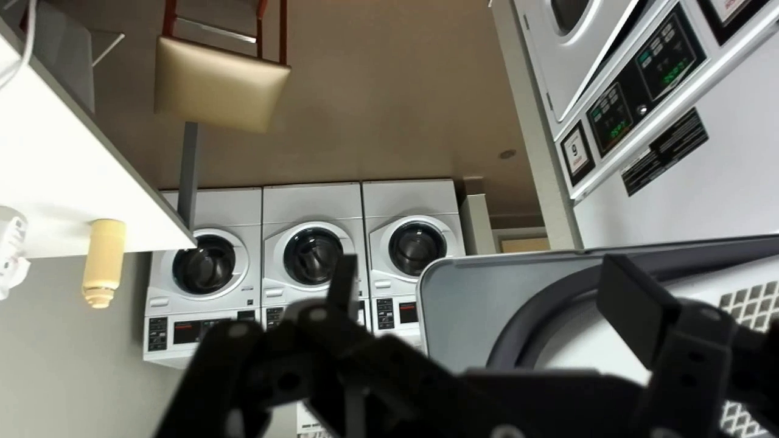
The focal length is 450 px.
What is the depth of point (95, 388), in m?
2.80
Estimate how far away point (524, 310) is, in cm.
28.8
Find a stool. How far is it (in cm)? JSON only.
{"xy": [220, 86], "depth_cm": 143.9}
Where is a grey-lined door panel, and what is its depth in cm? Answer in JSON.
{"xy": [469, 305], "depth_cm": 28.7}
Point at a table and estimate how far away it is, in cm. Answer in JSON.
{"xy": [73, 176], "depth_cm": 127.1}
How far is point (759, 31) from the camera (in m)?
0.67
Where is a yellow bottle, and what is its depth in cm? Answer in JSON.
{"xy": [104, 262], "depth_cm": 154.8}
